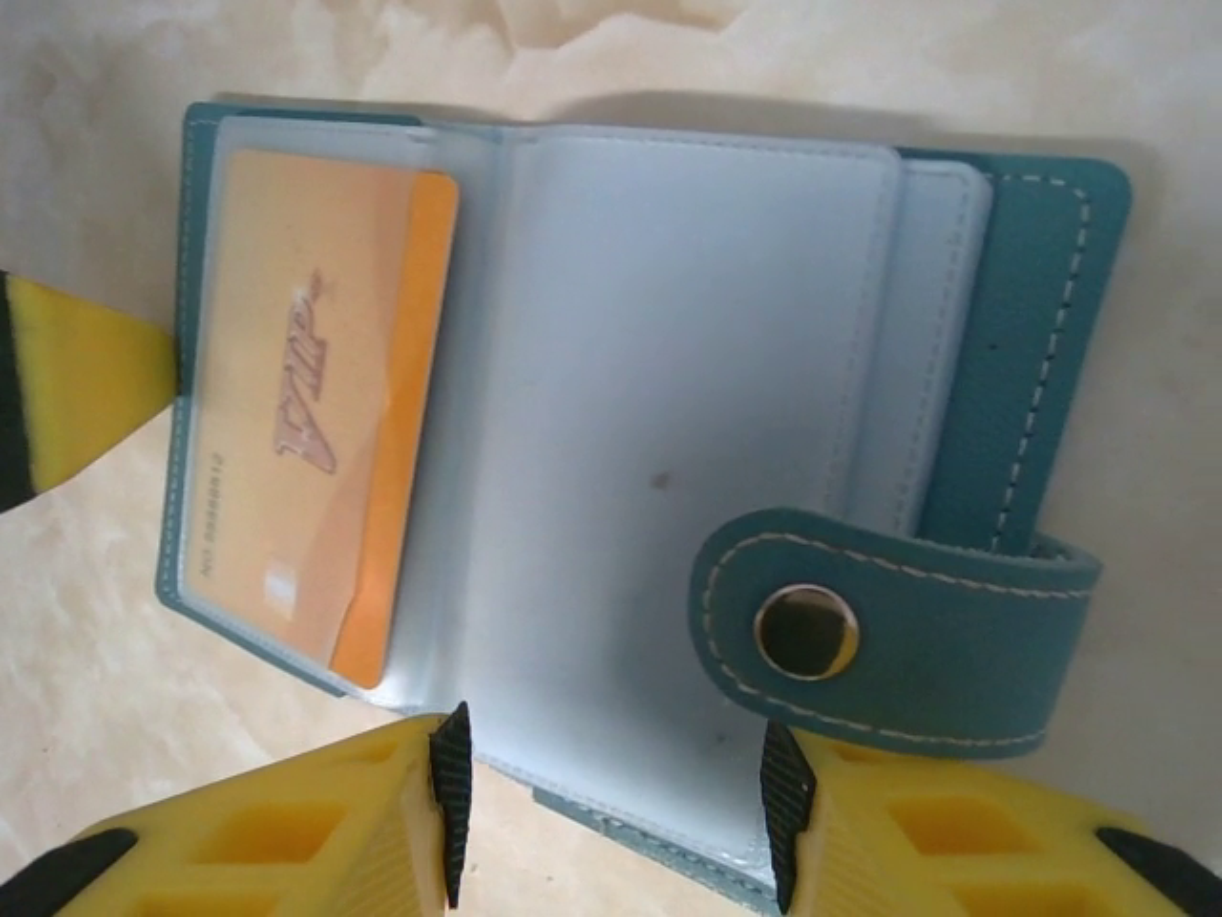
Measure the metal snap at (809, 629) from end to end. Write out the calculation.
Real size ~ 1.0 cm
Opposite edges: (774, 665), (841, 598)
Size in the image = sqrt((841 - 774)**2 + (665 - 598)**2) = 95 px
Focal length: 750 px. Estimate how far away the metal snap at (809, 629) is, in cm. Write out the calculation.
Depth = focal length * real size / size in the image = 750 * 1.0 / 95 = 7.9 cm
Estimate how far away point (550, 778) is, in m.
0.117
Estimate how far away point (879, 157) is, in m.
0.087
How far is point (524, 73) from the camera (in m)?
0.117
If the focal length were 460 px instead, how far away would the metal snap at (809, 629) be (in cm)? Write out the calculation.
Depth = focal length * real size / size in the image = 460 * 1.0 / 95 = 4.8 cm
